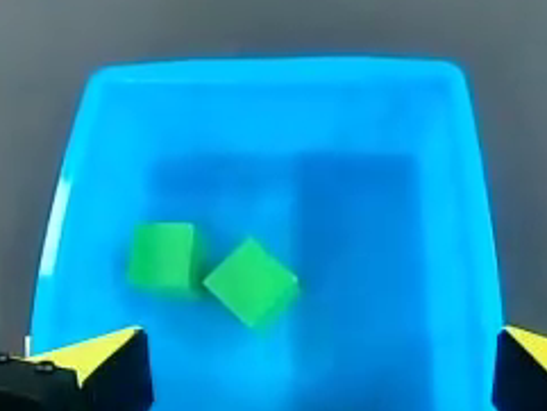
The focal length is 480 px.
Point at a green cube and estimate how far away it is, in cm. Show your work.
Location: (257, 287)
Opposite edges: (228, 258), (280, 311)
Apparent size = √((280 − 228)² + (311 − 258)²) = 74 px
True size ≈ 3.2 cm
Depth = focal length × true size / apparent size = 480 × 3.2 / 74 = 20.8 cm
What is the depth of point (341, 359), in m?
0.21
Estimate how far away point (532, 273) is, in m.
0.23
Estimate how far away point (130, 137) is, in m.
0.23
